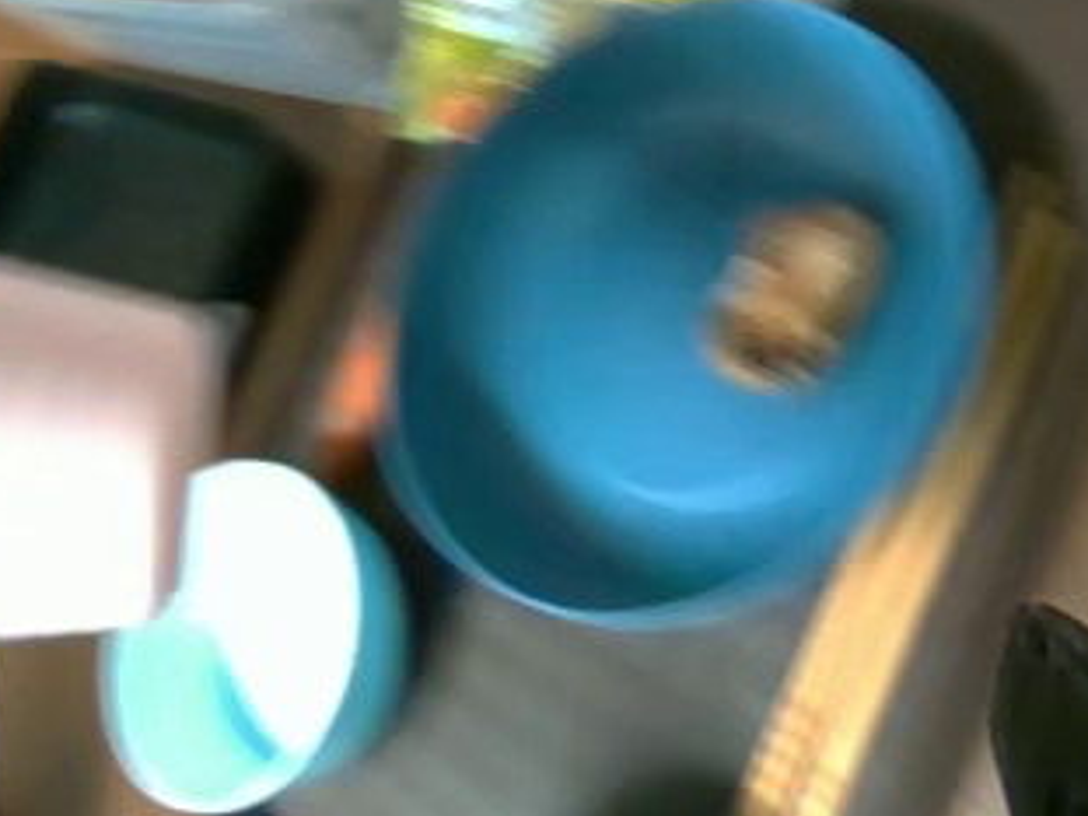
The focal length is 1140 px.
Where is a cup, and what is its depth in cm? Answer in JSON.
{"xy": [250, 684], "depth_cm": 43.8}
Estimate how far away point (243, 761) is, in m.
0.416
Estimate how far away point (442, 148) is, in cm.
48.8
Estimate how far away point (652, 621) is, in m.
0.312
